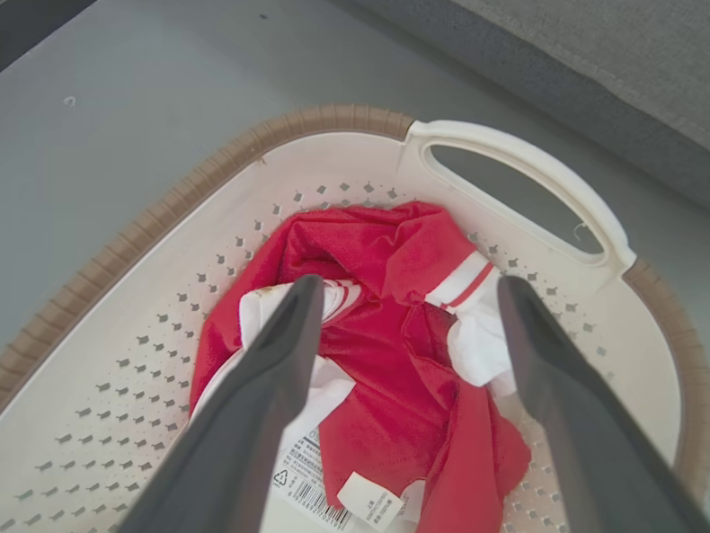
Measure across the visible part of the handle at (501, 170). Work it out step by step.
Actual size ≈ 10.4 cm
Opposite edges: (418, 121), (629, 247)
Size in the image = √((629 - 418)² + (247 - 121)²) = 246 px
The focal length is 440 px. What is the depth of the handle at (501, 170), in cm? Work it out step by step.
Distance = focal length · actual size / size in the image = 440 · 10.4 / 246 = 18.6 cm
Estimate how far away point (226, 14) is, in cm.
39.8
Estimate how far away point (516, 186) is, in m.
0.375
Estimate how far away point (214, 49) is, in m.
0.380
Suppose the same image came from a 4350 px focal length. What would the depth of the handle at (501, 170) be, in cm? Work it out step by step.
Distance = focal length · actual size / size in the image = 4350 · 10.4 / 246 = 183.9 cm
